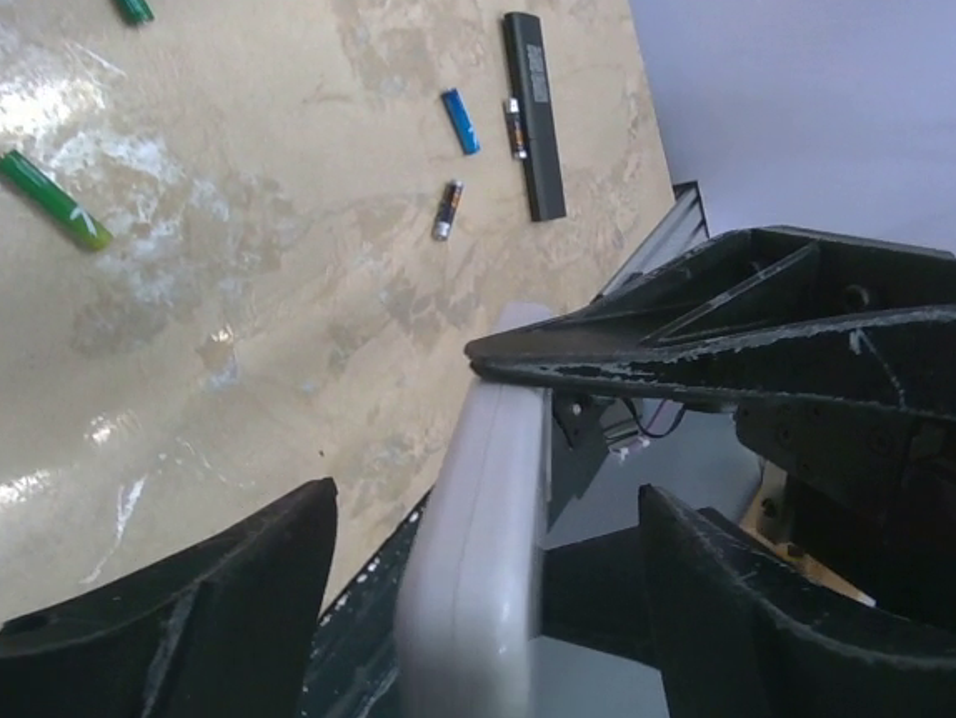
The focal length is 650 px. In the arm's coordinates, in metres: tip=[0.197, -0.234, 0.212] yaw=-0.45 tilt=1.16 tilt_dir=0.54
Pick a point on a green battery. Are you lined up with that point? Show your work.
Green battery: pixel (15, 167)
Spot straight below the gripper: (117, 446)
Offset right in the image ≈ -0.041 m
Offset up in the image ≈ 0.105 m
Image right, in the arm's axes = (cos(yaw), sin(yaw)) = (cos(-0.45), sin(-0.45)) = (0.900, -0.435)
Image up, in the arm's axes = (-sin(yaw), cos(yaw)) = (0.435, 0.900)
Move = offset right · image right + offset up · image up = -0.041 · (0.900, -0.435) + 0.105 · (0.435, 0.900) = (0.009, 0.112) m
Target = tip + move = (0.197, -0.234) + (0.009, 0.112) = (0.206, -0.122) m
Length of the move = √(0.009² + 0.112²) = 0.112 m
Lined up (within 0.02 m)? 0.112 ≥ 0.02, so no
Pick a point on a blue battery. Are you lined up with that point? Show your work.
Blue battery: pixel (455, 107)
Spot straight below the gripper: (117, 446)
Offset right in the image ≈ 0.195 m
Offset up in the image ≈ 0.214 m
Image right, in the arm's axes = (cos(yaw), sin(yaw)) = (cos(-0.45), sin(-0.45)) = (0.900, -0.435)
Image up, in the arm's axes = (-sin(yaw), cos(yaw)) = (0.435, 0.900)
Move = offset right · image right + offset up · image up = 0.195 · (0.900, -0.435) + 0.214 · (0.435, 0.900) = (0.269, 0.108) m
Target = tip + move = (0.197, -0.234) + (0.269, 0.108) = (0.466, -0.126) m
Length of the move = √(0.269² + 0.108²) = 0.290 m
Lined up (within 0.02 m)? 0.290 ≥ 0.02, so no
